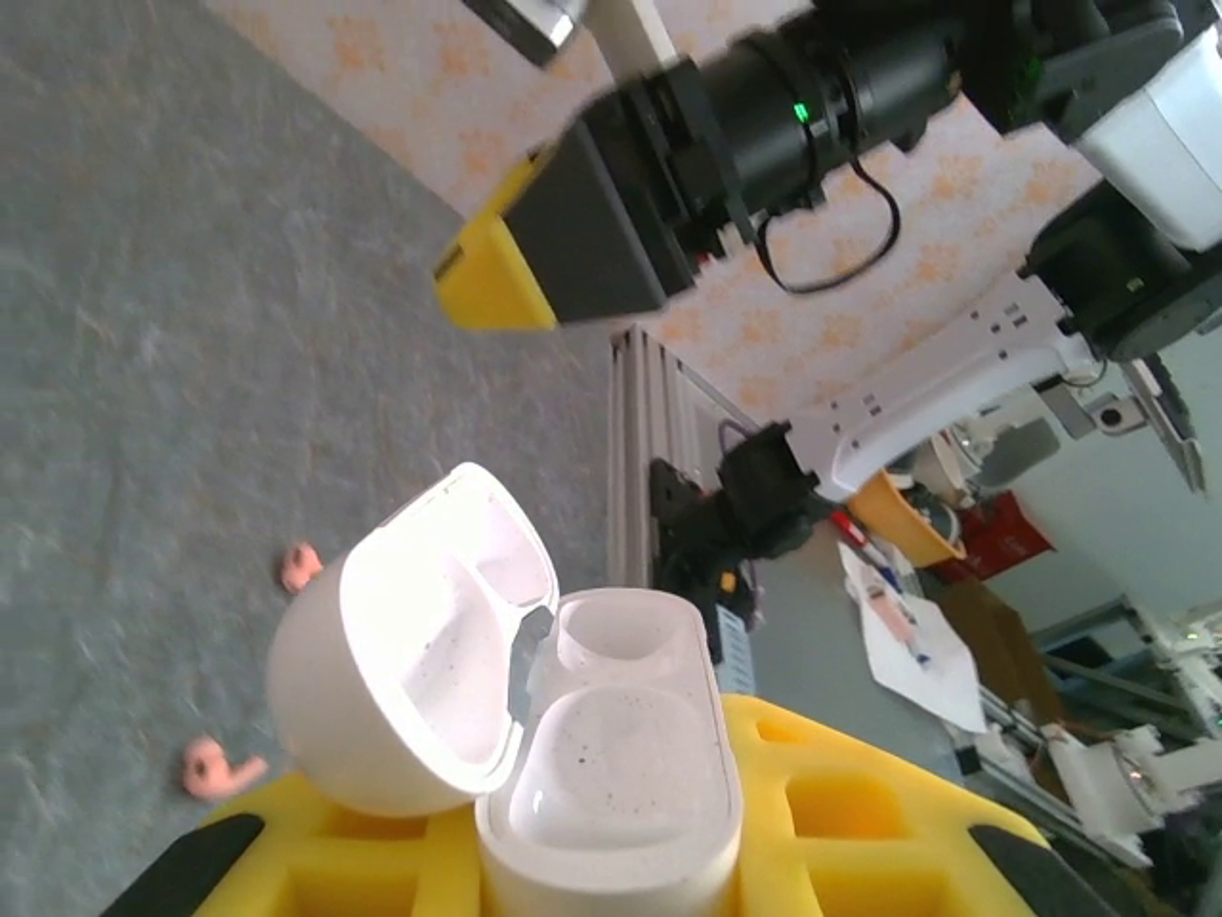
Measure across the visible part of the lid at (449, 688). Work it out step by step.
Physical size ≈ 2.1 cm
Endpoints: (346, 556), (511, 766)
Size in the image = √((511 - 346)² + (766 - 556)²) = 267 px
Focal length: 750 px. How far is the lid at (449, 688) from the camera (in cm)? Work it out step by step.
Depth = focal length · physical size / size in the image = 750 · 2.1 / 267 = 5.9 cm
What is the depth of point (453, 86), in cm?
68.8
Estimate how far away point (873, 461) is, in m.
0.54
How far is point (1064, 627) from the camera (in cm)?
332.2
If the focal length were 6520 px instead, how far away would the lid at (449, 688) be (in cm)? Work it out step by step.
Depth = focal length · physical size / size in the image = 6520 · 2.1 / 267 = 51.3 cm
